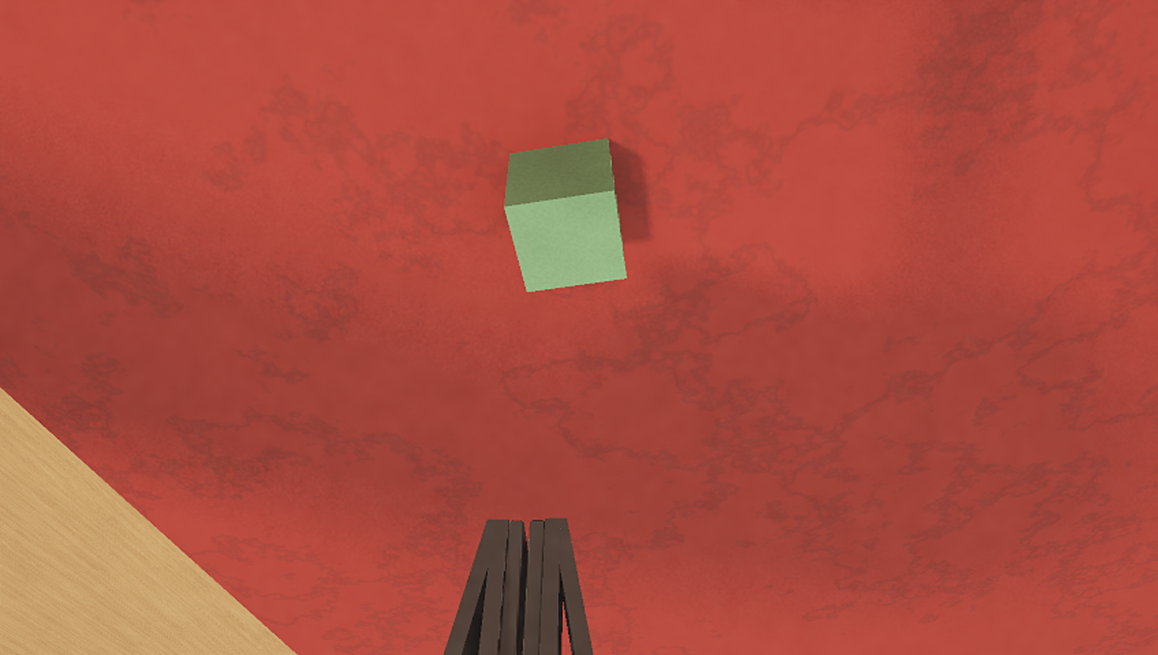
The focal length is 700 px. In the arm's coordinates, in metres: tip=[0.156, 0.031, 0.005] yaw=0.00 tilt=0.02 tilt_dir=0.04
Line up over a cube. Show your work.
Cube: at (564, 216)
Spot straight below the gripper: (538, 259)
Offset right in the picture ≈ 0.007 m
Offset up in the picture ≈ 0.012 m
Picture right, in the arm's axes = (cos(yaw), sin(yaw)) = (cos(0.00), sin(0.00)) = (1.000, 0.000)
Picture up, in the arm's axes = (-sin(yaw), cos(yaw)) = (0.000, 1.000)
Move = offset right × picture right + offset up × picture up = 0.007 × (1.000, 0.000) + 0.012 × (0.000, 1.000) = (0.007, 0.012) m
Target = tip + move = (0.156, 0.031) + (0.007, 0.012) = (0.163, 0.043) m
Length of the move = √(0.007² + 0.012²) = 0.014 m
Lined up to begin with (within 0.02 m)? 0.014 < 0.02, so yes
